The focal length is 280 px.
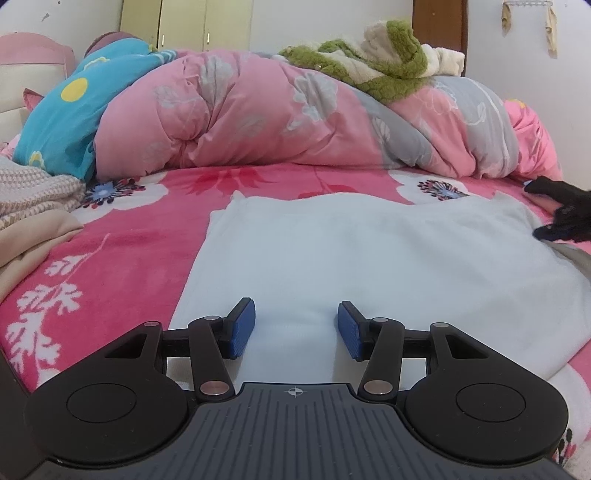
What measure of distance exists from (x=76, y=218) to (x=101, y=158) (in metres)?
0.139

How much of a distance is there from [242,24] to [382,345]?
2316 mm

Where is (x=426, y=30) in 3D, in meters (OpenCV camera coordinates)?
(1.248, -2.044, 1.845)

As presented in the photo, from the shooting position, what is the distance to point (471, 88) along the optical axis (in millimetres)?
503

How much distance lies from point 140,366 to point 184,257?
173mm

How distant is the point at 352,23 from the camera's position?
6.555ft

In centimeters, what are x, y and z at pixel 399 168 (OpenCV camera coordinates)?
(22.6, -16.3, 56.4)

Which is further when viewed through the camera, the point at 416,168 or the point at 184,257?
the point at 416,168

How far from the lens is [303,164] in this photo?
19.58 inches

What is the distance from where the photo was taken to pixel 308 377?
0.386 ft

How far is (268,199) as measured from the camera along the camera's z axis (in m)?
0.299

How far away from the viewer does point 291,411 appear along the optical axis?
0.178 feet

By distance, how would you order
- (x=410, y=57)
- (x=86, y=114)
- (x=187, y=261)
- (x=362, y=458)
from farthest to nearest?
(x=410, y=57) > (x=86, y=114) > (x=187, y=261) > (x=362, y=458)

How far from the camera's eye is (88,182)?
0.349 meters

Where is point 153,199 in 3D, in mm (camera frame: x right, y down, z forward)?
(-198, -60, 346)

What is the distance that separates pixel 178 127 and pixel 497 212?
0.529 metres

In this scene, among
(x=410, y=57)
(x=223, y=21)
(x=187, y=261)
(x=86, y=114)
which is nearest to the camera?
(x=187, y=261)

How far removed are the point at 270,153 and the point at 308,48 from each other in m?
0.298

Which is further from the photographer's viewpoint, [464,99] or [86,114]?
[464,99]

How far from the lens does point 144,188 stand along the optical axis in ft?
1.264

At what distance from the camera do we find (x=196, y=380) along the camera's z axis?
0.064m

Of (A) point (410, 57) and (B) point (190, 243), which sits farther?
(A) point (410, 57)

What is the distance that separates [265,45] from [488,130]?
2.124 metres
